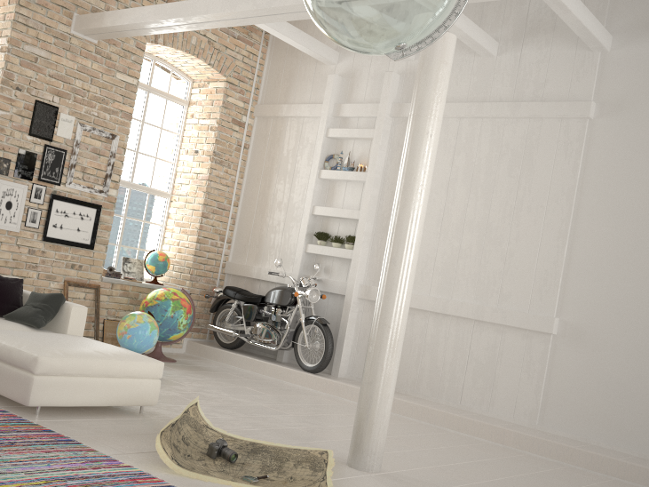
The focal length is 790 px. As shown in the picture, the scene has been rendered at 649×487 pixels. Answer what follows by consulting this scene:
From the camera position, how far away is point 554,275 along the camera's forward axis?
8350 millimetres

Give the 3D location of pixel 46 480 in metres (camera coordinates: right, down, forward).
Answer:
(-1.37, 1.17, 3.81)

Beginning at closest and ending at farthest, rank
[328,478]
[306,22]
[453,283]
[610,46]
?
[328,478] < [610,46] < [453,283] < [306,22]

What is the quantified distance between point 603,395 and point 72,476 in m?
5.62

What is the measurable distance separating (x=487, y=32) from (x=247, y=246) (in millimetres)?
4146

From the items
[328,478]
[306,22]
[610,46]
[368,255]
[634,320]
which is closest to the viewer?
[328,478]

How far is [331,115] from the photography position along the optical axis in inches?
404

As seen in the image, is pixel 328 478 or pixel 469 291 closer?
pixel 328 478

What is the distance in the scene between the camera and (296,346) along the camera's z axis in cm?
961

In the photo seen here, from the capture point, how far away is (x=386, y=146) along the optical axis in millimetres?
9767

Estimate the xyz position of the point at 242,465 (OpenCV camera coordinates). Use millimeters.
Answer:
(-514, 1392, 4934)

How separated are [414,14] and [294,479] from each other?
10.6ft

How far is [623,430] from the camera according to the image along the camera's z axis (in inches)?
305

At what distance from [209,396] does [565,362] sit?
3595 millimetres

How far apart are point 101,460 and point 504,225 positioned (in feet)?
18.4

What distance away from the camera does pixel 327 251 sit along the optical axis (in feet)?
32.5

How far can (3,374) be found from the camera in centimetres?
523

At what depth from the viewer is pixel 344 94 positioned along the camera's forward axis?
1029cm

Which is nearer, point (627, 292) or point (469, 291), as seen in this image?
point (627, 292)

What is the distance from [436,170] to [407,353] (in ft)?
7.03

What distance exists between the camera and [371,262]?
31.7ft

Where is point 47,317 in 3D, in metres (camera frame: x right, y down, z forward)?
(-2.30, 0.62, 6.42)
